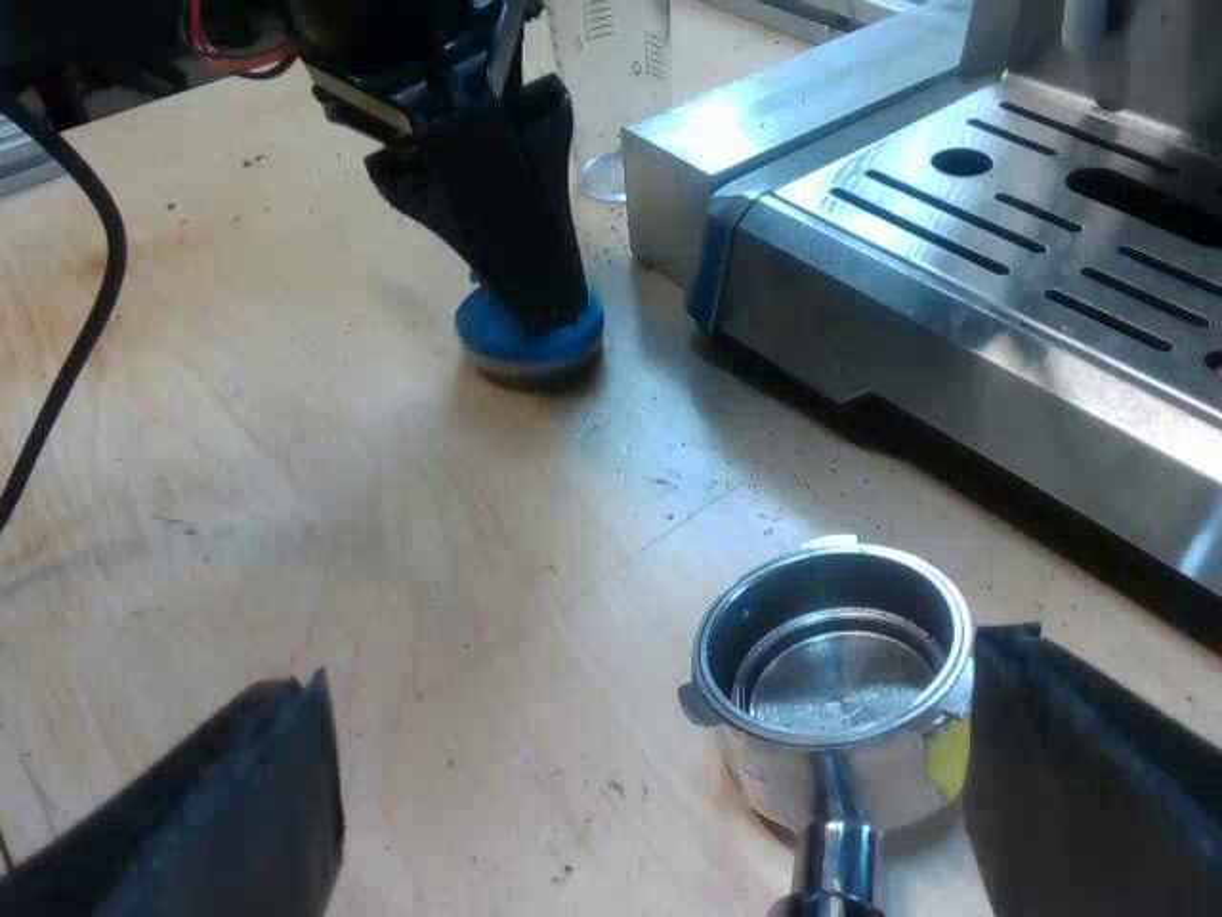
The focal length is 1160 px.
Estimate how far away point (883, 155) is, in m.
0.37
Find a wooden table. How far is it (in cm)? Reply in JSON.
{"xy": [380, 574], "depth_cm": 33.2}
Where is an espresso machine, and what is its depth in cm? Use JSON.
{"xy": [993, 251], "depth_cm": 32.8}
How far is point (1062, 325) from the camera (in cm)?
30.1
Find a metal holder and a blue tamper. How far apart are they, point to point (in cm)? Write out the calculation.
Metal holder: pixel (833, 673), depth ≈ 27.2 cm
Blue tamper: pixel (531, 342), depth ≈ 37.4 cm
Difference in the image plane ≈ 11.9 cm
Depth difference = 37.4 − 27.2 = 10.2 cm
Total distance = √(difference in the image plane² + depth difference²) = √(11.9² + 10.2²) = 15.7 cm
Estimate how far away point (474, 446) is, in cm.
37.1
